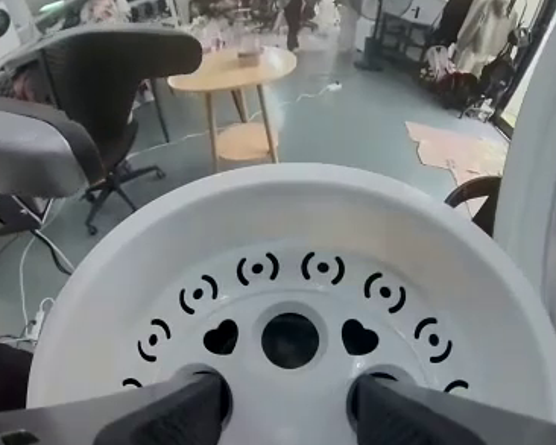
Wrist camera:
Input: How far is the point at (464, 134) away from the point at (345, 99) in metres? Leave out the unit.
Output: 1.56
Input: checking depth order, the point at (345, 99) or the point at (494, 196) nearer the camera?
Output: point at (494, 196)
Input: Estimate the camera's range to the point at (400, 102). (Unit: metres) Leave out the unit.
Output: 2.81
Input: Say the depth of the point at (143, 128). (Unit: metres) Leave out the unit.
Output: 2.44
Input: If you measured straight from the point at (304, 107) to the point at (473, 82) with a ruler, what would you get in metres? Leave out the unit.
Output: 2.30
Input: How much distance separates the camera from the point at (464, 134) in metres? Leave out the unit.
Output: 2.42
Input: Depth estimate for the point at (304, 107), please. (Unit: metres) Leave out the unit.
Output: 2.67
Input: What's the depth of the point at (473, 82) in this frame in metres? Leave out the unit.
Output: 2.33
